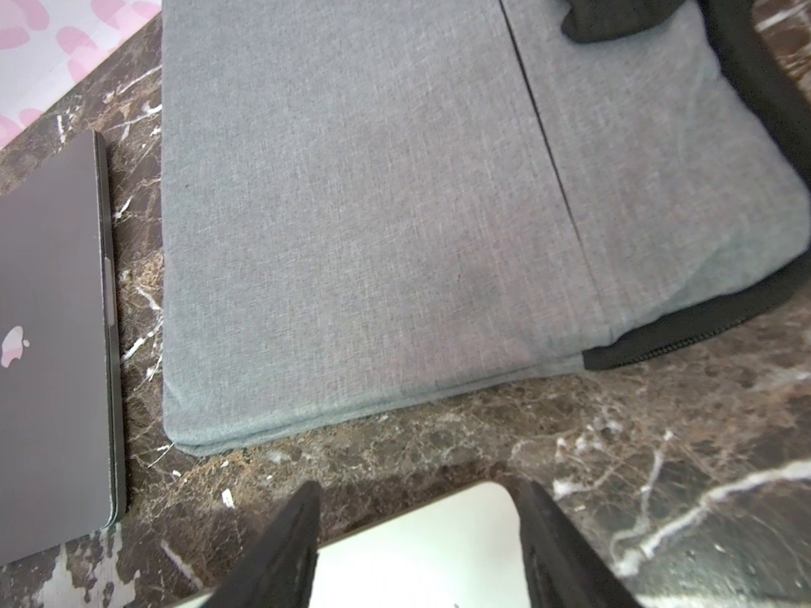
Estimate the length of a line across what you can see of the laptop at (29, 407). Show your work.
Real span ≈ 30.2 cm
Edges: (29, 176), (29, 554)
Span in the image = 554 - 176 = 378 px
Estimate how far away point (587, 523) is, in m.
0.14
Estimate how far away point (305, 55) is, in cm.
19.5
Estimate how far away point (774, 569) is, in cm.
12.2
